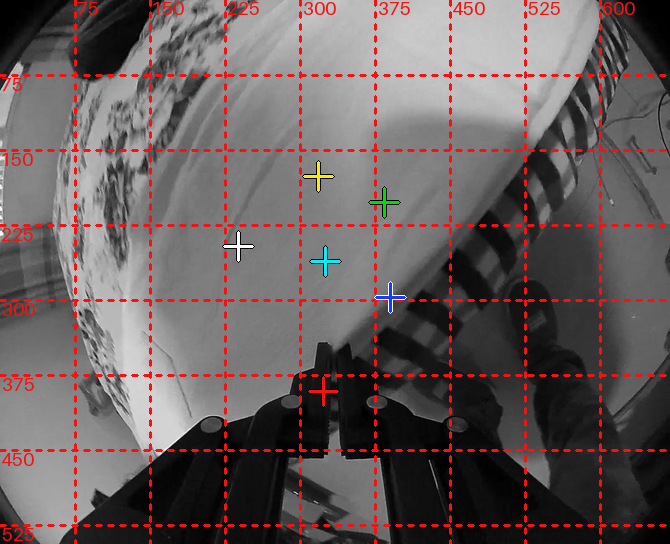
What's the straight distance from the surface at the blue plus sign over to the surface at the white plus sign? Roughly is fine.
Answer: 10 cm.
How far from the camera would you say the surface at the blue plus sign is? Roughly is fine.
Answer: 11 cm.
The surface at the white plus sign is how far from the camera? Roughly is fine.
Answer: 16 cm.
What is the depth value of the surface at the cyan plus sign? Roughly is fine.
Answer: 13 cm.
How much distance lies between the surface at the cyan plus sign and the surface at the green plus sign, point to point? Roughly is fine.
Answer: 4 cm.
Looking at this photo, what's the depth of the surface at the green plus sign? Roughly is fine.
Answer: 11 cm.
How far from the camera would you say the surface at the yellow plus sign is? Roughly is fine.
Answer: 13 cm.
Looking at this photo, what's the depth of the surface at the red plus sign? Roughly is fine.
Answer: 8 cm.
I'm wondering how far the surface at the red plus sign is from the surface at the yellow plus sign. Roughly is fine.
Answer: 10 cm.
